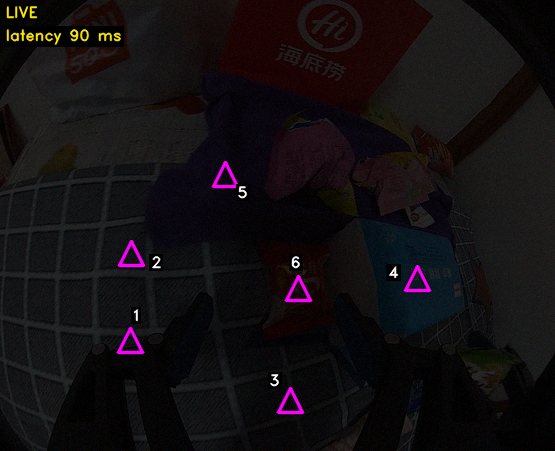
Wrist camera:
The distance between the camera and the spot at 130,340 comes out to 10.4 cm.
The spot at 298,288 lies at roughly 13.6 cm from the camera.
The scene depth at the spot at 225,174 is 13.8 cm.
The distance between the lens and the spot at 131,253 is 12.4 cm.
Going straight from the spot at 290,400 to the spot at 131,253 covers 15.2 cm.
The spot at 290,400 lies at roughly 12.0 cm from the camera.
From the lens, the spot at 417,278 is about 13.0 cm away.
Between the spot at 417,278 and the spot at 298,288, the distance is 8.9 cm.
